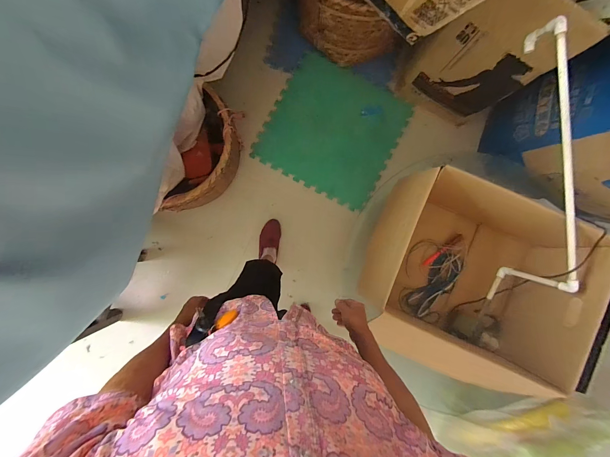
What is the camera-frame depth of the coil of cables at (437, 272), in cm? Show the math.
Edge pixels: (453, 235), (434, 322)
Real size parallel to the image plane ~ 31.0 cm
Size in pixels = sqrt((453 - 434)**2 + (322 - 235)**2) = 89 px
Focal length ~ 280 px
Distance = focal length * real size / size in pixels = 280 * 31.0 / 89 = 97.5 cm
